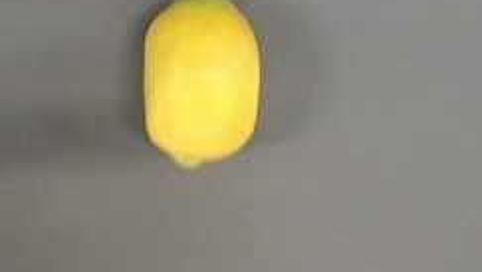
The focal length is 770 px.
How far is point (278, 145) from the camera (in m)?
0.432
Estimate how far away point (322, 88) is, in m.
0.423
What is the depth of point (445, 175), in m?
0.436
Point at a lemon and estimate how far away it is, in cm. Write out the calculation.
Position in the image: (201, 78)
Endpoints: (145, 78), (258, 78)
Size in pixels = 258 - 145 = 113 px
Real size: about 5.7 cm
Depth = focal length * real size / size in pixels = 770 * 5.7 / 113 = 38.8 cm
